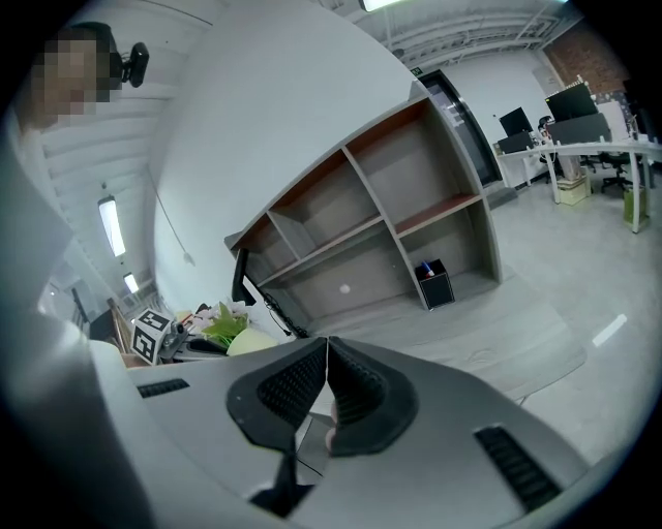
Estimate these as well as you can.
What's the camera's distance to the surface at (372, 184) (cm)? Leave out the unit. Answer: 47.6
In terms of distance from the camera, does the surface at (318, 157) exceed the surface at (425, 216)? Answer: yes
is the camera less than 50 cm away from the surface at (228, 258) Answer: no
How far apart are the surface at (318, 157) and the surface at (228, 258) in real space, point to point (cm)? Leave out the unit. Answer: 86.5
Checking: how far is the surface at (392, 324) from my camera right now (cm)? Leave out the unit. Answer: 49.6
